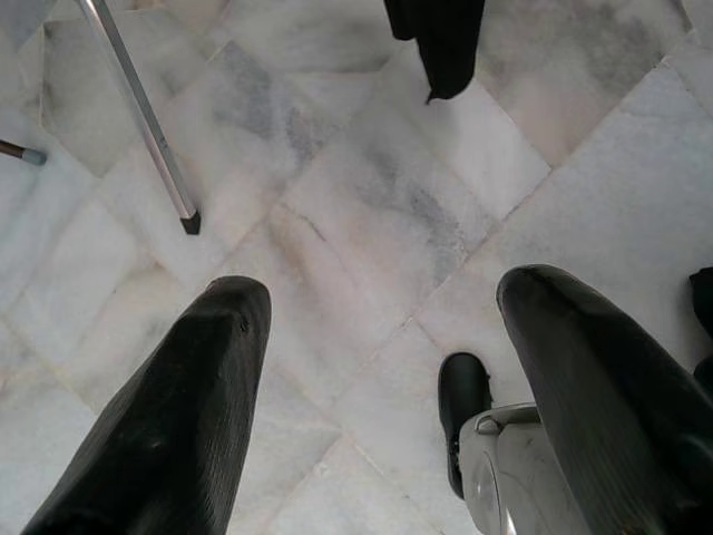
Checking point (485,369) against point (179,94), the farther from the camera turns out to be point (179,94).
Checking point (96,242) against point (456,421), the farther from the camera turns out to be point (96,242).
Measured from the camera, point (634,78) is 65 centimeters away.
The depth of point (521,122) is 66 centimeters.
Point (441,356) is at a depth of 64 centimeters.
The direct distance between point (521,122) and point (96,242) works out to 69 centimeters.
